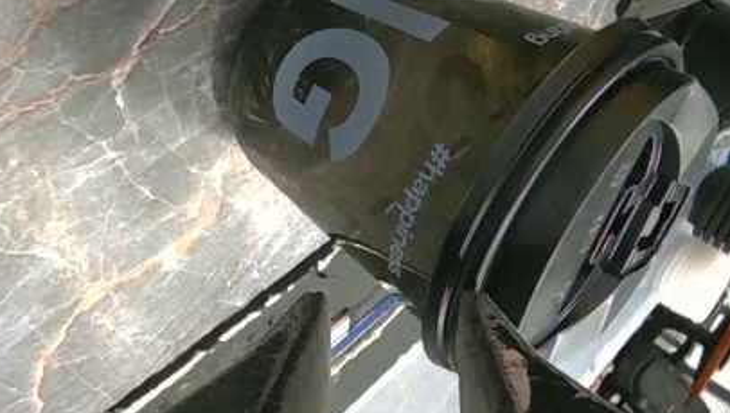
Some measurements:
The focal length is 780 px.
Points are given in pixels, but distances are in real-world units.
1. Distance between pixel (x=628, y=146) and pixel (x=234, y=158) please
No need to be exact.
12 cm.
2. At what distance from the camera does pixel (x=702, y=148) appear? No need to be exact.
18 cm.
3. Tell me the distance from the viewpoint to pixel (x=124, y=8). No need to be exact.
17 cm.
4. I want to know how far pixel (x=310, y=198) is from the camera. No need to be exact.
19 cm.
5. Estimate the distance that separates pixel (x=658, y=406) and pixel (x=702, y=148). No need to be exact.
350 cm.
6. How much is the distance from pixel (x=513, y=196) to pixel (x=310, y=198)? No need to be exact.
6 cm.
7. Which one is more distant from the lens: pixel (x=628, y=146) or pixel (x=658, y=406)?
Pixel (x=658, y=406).
